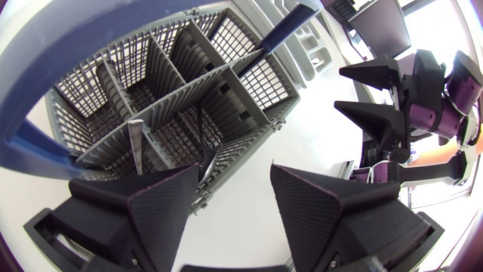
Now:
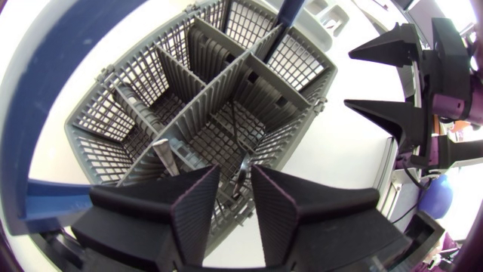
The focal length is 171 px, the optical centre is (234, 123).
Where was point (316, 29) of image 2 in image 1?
[304, 62]
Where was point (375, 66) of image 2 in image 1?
hidden
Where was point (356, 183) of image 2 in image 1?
hidden
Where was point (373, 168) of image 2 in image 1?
hidden
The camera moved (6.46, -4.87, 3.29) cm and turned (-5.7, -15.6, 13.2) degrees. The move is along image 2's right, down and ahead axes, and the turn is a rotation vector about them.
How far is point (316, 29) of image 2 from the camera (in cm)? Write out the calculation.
Match in image 1: (304, 62)
Lens distortion: too large to triangulate
Depth by eye ≈ 29.6 cm
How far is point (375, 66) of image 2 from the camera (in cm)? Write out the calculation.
Match in image 1: hidden, so can't triangulate
Depth by eye ≈ 35.5 cm
